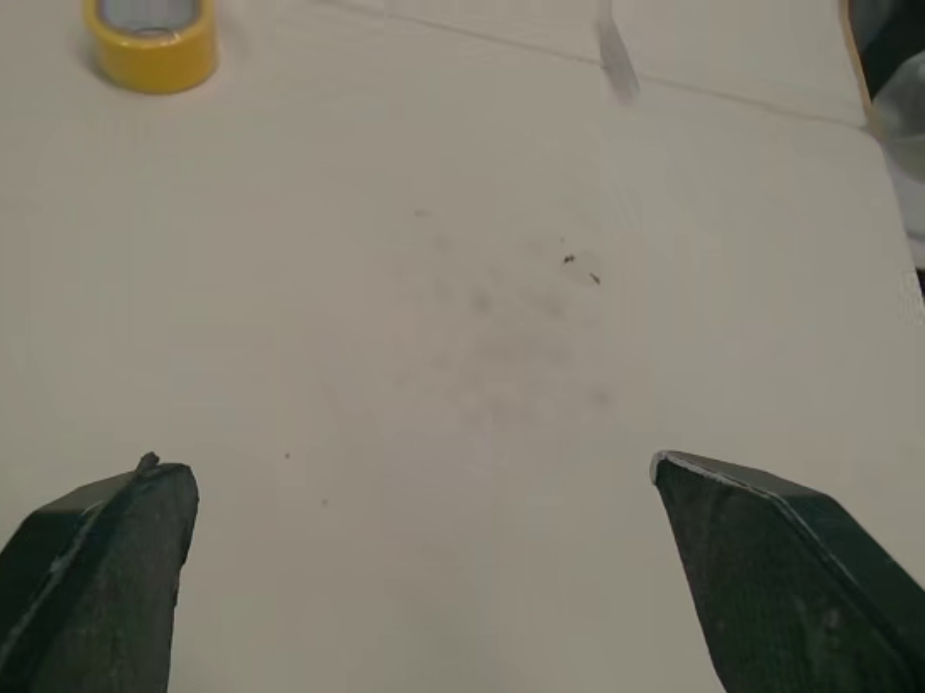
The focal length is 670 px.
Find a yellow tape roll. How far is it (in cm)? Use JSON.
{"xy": [151, 38], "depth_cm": 23.6}
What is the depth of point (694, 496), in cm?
9.1
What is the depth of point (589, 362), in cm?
21.7
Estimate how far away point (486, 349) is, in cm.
21.5
